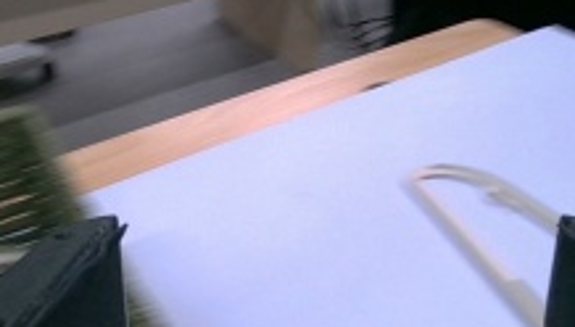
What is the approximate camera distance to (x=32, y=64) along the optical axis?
1.784 meters

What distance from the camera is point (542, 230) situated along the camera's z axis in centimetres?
41.9

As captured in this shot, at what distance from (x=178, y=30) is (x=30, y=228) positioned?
6.239ft

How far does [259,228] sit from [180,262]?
0.064m

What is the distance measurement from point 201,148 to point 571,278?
0.463 meters

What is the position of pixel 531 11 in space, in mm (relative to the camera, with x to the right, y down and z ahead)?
(520, -322, 1263)

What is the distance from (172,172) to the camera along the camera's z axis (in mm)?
473

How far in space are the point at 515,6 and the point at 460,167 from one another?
0.968 metres

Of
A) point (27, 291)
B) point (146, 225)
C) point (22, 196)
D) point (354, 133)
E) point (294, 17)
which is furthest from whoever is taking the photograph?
point (294, 17)

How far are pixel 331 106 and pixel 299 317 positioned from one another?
0.850ft

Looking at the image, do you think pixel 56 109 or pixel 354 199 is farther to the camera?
pixel 56 109

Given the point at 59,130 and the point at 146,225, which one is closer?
the point at 146,225

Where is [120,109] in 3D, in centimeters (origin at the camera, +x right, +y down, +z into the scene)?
(-49.8, -15.8, 171.1)

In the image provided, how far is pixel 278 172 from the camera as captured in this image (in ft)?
1.554

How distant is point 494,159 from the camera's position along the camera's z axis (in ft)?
1.614

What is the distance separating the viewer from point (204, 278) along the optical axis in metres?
0.378

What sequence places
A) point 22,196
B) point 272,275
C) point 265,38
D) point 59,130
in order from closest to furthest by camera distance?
point 22,196 → point 272,275 → point 59,130 → point 265,38

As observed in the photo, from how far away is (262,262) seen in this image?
391mm

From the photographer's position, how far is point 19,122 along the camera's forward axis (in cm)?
32.0

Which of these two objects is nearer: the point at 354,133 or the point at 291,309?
the point at 291,309

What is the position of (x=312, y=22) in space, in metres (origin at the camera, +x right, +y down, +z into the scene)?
(0.075, -0.432, 1.818)

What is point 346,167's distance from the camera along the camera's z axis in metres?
0.481

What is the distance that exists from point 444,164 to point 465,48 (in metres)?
0.278
